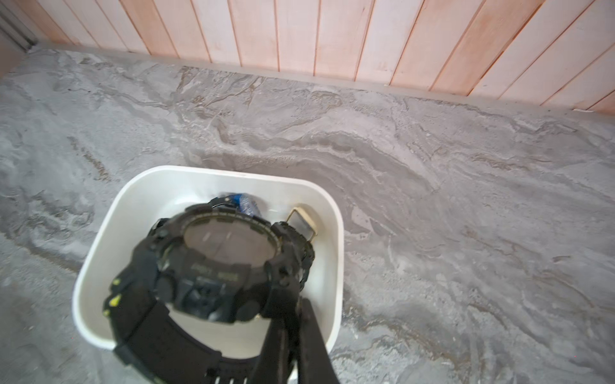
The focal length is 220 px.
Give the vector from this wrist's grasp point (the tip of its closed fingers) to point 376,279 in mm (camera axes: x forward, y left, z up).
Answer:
(162, -97, -50)

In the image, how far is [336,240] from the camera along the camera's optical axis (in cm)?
21.4

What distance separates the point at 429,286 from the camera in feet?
0.829

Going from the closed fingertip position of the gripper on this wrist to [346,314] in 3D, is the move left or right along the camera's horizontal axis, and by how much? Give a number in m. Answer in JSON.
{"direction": "right", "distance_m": 0.058}

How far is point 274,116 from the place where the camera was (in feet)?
1.173

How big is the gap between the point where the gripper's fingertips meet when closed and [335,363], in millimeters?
185

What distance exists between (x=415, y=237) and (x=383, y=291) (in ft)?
0.255

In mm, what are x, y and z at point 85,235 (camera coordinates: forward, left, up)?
(290, 282, -58)

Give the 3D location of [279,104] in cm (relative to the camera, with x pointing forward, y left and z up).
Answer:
(36.7, 2.6, 13.6)

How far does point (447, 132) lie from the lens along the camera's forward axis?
0.335m

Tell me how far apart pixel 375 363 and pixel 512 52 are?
42.3cm

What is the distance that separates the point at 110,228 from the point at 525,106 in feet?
1.998

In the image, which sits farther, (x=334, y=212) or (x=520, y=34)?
(x=520, y=34)

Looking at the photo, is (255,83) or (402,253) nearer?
(402,253)

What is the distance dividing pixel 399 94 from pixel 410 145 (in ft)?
0.322

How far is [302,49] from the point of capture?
37.0cm

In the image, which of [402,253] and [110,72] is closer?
[402,253]

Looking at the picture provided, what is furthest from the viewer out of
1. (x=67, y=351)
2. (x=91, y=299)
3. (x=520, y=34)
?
(x=520, y=34)

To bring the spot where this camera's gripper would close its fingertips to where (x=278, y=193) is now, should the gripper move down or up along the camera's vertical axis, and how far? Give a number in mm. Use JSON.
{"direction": "up", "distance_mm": 46}

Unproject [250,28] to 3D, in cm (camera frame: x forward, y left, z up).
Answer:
(36.1, 7.4, 25.1)

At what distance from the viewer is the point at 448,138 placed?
0.332 meters

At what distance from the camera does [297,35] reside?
355 mm

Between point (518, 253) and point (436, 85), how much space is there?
0.261 m

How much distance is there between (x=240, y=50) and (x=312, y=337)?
1.438ft

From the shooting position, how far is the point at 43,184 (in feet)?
1.051

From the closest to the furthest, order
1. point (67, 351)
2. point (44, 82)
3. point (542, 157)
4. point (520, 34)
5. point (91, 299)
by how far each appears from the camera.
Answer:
point (91, 299), point (67, 351), point (520, 34), point (542, 157), point (44, 82)

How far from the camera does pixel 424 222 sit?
0.925ft
